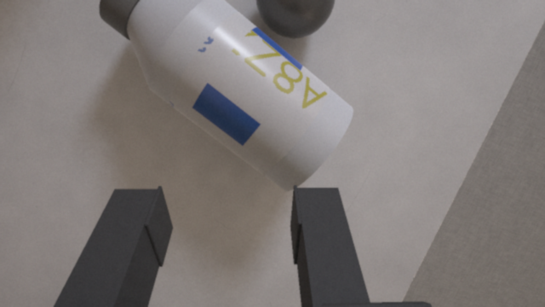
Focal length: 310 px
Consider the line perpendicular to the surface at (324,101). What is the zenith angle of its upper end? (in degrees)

44

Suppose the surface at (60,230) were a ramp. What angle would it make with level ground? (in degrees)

0

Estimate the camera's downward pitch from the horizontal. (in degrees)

79

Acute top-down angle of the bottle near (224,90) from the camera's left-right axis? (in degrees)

38

